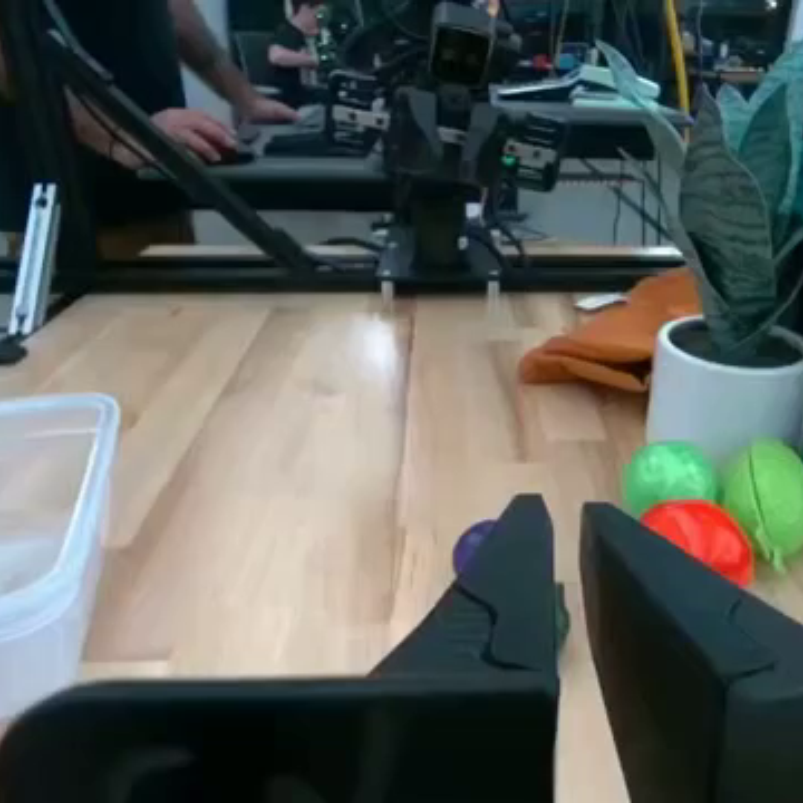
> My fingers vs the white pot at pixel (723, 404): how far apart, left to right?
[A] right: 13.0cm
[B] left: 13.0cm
[A]
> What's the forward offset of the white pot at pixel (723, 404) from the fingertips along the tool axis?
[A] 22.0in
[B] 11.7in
[B]
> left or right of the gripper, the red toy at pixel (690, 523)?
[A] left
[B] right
[B]
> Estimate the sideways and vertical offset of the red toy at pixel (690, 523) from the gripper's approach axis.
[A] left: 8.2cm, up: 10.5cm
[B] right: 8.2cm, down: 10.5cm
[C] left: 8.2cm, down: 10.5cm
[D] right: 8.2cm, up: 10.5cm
[B]
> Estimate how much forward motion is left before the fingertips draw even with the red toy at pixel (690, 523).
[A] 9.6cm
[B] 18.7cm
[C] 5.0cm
[B]
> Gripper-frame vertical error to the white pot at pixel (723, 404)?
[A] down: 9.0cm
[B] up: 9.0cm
[A]
